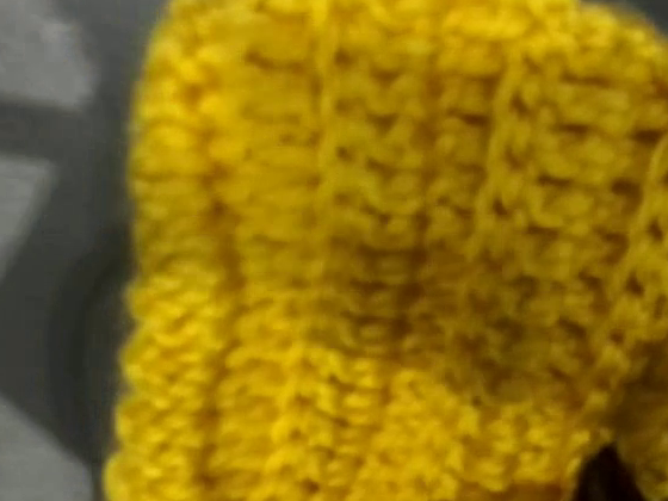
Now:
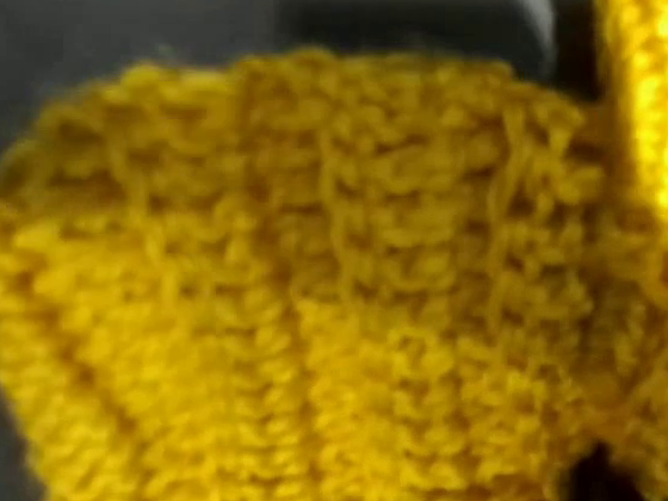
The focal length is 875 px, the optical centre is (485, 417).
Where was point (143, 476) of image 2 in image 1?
moved
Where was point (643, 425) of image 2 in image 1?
moved
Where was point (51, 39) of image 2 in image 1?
out of view
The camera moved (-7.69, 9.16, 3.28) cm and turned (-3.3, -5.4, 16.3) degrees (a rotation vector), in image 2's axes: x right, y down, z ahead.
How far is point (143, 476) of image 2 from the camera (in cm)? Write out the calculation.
Match in image 1: it moved, so can't triangulate
Depth by eye ≈ 14.5 cm
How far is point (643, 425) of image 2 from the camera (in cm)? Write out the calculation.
Match in image 1: it moved, so can't triangulate
Depth by eye ≈ 14.3 cm
